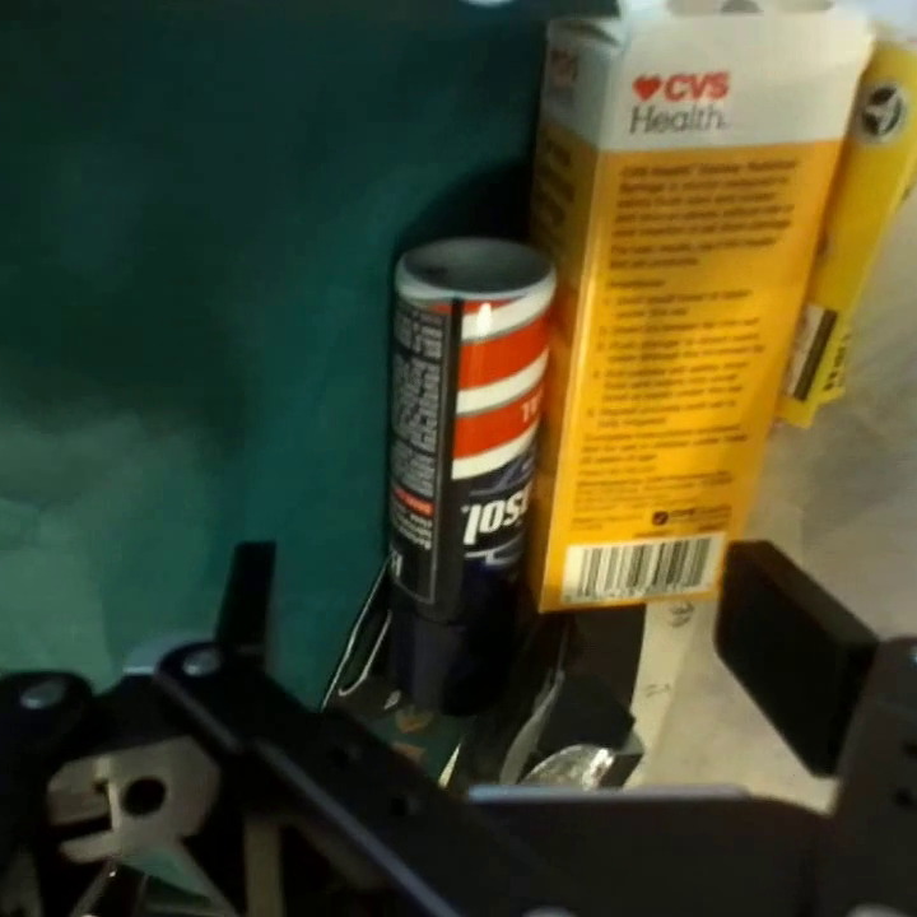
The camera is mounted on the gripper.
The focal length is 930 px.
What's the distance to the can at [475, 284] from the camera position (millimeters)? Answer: I'd estimate 201 millimeters.
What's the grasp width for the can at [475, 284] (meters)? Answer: Probably around 0.034 meters.
